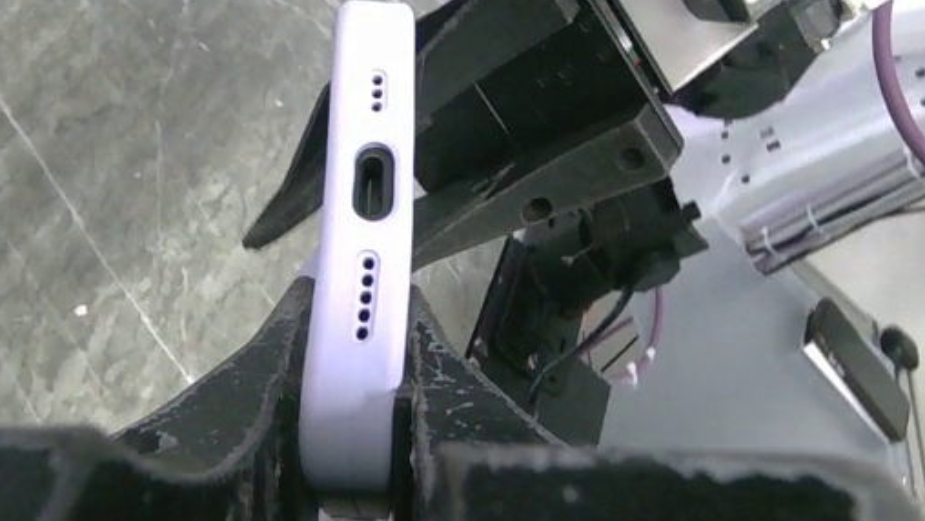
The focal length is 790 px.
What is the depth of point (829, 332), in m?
0.851
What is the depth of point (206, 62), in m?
0.564
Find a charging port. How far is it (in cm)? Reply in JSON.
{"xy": [376, 161], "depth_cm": 10.8}
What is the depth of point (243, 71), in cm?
58.0
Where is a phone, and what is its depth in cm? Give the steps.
Location: (354, 356)
Opposite edges: (316, 256), (410, 265)
Size in the image = sqrt((410 - 316)^2 + (265 - 256)^2) = 94 px
True size ≈ 1.2 cm
Distance from the camera = focal length * true size / size in the image = 790 * 1.2 / 94 = 10.1 cm
